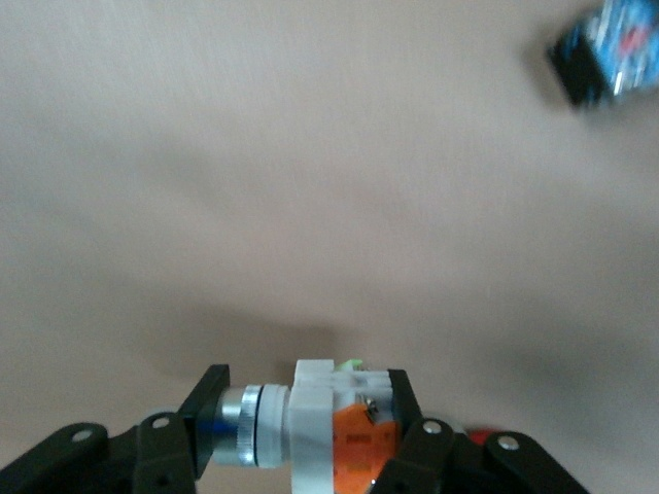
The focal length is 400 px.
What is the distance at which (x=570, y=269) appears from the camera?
19.2 cm

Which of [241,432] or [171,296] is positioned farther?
[171,296]

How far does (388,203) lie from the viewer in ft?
0.60

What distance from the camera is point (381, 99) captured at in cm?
17.5

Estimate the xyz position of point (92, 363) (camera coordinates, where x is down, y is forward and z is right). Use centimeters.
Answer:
(5.4, 19.0, -11.5)

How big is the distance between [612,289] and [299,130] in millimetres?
169

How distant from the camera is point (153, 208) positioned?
0.18 meters

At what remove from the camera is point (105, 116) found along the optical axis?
6.78 inches

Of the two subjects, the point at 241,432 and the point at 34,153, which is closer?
the point at 241,432

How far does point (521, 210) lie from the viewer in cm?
18.6

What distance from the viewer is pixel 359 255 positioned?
186 mm

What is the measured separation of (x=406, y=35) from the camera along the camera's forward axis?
171 mm

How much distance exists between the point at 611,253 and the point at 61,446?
0.23 meters

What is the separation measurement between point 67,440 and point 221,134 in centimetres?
12.6

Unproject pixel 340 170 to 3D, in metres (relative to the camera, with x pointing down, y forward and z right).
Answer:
(-0.036, 0.180, 0.003)

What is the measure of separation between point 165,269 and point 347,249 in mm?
85

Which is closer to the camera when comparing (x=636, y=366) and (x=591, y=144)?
(x=591, y=144)

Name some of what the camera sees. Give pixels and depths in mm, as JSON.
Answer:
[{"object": "grey orange-block button", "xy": [330, 432], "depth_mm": 118}]
